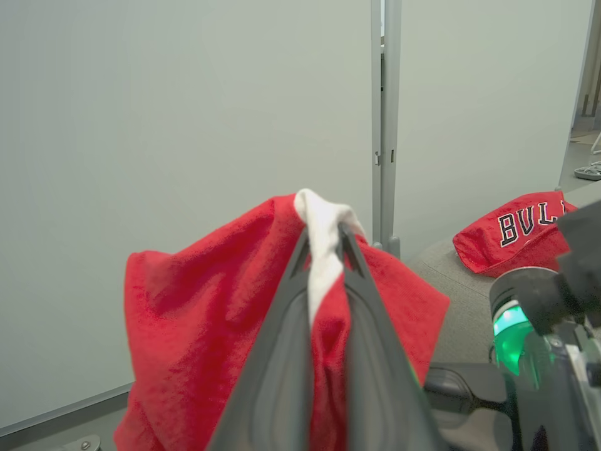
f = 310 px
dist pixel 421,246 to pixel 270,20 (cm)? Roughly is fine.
approx. 76 cm
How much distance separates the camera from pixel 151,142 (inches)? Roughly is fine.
approx. 22 in
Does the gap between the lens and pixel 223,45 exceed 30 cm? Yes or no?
yes
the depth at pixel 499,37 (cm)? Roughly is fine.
approx. 84 cm
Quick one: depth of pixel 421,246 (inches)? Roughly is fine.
approx. 38 in
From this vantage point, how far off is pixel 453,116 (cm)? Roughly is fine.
approx. 86 cm
